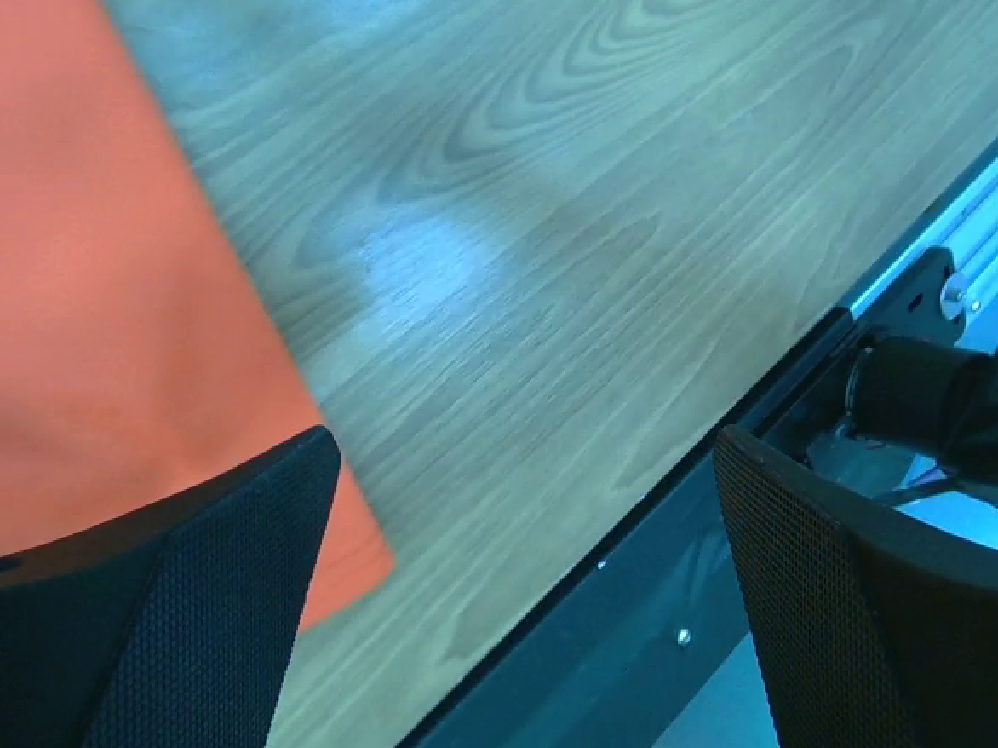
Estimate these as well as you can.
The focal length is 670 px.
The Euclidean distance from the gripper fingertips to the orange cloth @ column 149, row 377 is 13.1 centimeters.
